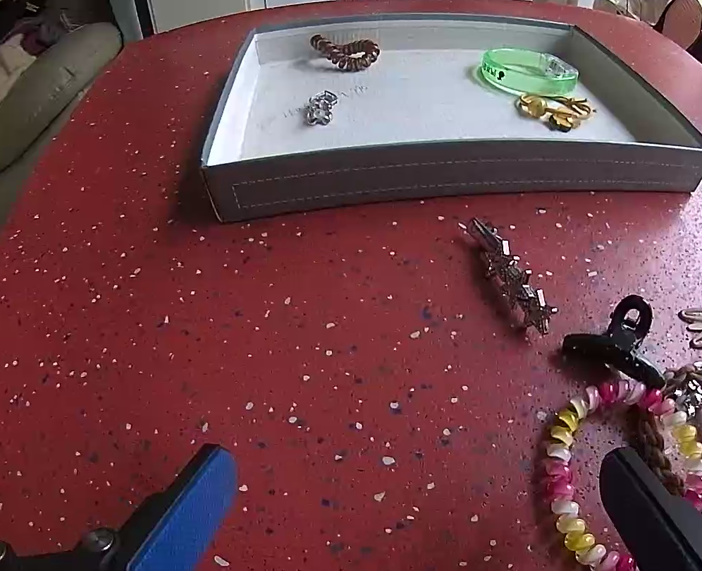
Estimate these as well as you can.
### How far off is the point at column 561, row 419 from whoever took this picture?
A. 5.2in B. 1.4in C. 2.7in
A.

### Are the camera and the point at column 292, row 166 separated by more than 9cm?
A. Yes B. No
A.

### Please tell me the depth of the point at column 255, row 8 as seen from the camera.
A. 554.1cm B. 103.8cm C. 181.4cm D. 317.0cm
B.

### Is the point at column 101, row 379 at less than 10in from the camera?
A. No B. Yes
B.

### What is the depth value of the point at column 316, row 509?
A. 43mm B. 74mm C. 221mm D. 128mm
D.

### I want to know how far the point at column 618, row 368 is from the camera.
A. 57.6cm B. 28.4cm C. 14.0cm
C.

